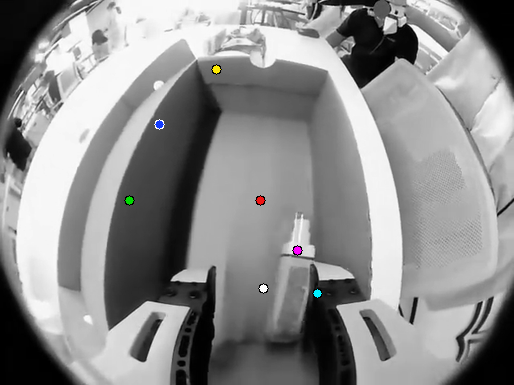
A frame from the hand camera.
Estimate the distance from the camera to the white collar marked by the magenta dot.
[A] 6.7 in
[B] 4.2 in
B
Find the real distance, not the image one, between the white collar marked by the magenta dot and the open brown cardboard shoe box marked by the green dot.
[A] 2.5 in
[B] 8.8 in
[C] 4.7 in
C
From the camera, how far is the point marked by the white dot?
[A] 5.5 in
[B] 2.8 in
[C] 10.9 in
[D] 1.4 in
A
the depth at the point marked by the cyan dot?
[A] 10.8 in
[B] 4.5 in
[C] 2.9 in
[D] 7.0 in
C
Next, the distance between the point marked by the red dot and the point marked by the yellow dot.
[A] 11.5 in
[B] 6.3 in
B
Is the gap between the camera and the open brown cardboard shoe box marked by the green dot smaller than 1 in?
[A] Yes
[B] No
B
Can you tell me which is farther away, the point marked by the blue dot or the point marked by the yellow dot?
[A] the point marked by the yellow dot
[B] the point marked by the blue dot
A
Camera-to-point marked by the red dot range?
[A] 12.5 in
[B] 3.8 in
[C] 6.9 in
C
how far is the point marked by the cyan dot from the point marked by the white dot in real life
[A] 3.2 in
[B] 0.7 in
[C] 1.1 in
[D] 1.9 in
A
